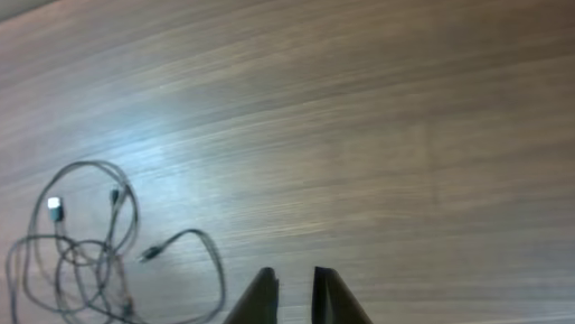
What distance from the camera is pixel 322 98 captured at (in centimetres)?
42.6

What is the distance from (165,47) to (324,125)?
24.0cm

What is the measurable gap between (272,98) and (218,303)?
263 millimetres

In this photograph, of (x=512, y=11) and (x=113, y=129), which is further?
(x=113, y=129)

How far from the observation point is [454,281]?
15.26 inches

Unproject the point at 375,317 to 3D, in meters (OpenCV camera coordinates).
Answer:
(0.099, 0.175, 0.410)

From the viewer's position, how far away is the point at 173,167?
47.7 centimetres

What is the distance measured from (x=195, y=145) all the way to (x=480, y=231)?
1.146 ft

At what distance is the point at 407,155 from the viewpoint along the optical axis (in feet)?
1.314

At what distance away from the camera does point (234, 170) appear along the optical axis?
455 millimetres

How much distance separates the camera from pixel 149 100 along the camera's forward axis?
1.598 ft

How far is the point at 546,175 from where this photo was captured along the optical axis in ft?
1.195

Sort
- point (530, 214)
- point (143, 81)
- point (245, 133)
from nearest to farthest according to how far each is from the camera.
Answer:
point (530, 214) → point (245, 133) → point (143, 81)

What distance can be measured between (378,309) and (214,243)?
211 mm

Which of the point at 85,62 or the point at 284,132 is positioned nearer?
the point at 284,132

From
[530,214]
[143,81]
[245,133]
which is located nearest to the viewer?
[530,214]

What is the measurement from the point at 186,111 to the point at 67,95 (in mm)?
192

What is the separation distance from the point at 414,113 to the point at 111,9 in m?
0.431

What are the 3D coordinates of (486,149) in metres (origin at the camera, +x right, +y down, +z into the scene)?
(0.213, -0.013, 0.379)

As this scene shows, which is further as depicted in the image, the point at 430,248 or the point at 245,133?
the point at 245,133

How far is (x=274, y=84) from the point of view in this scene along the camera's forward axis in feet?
1.448

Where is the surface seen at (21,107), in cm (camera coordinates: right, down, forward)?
(-39.4, -8.2, 54.5)

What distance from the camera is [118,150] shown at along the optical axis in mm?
500
